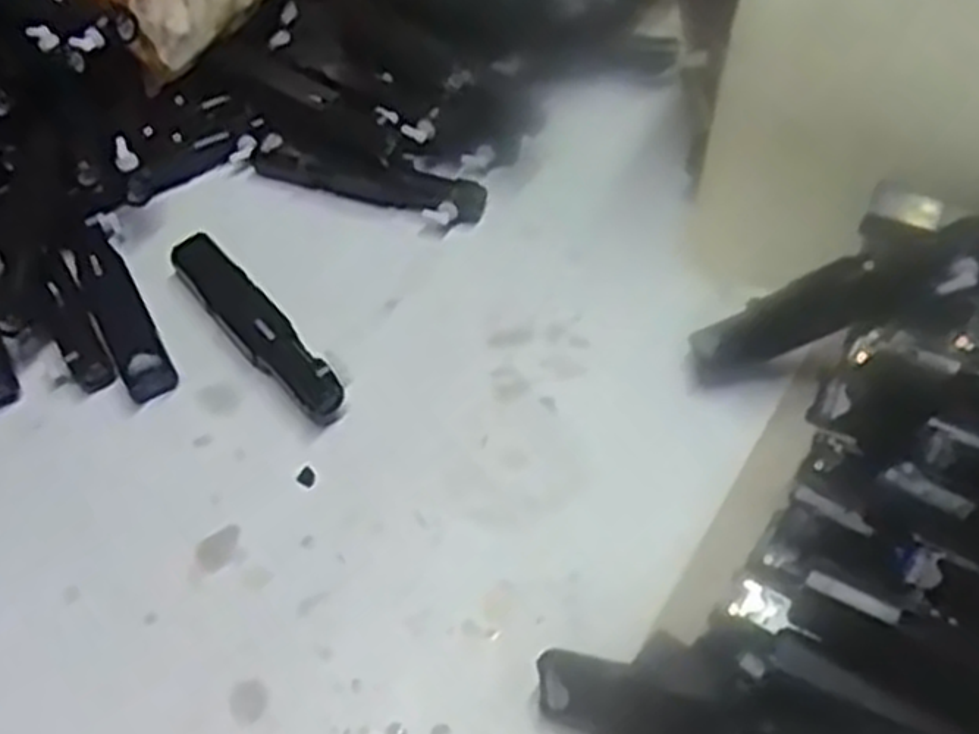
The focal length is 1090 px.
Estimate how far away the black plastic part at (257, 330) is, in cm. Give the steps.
Endpoints: (181, 241), (338, 418)
Real span ≈ 10.6 cm
Apparent span = sqrt((338 - 181)^2 + (418 - 241)^2) = 237 px
Depth = focal length * real span / apparent span = 1090 * 10.6 / 237 = 48.8 cm
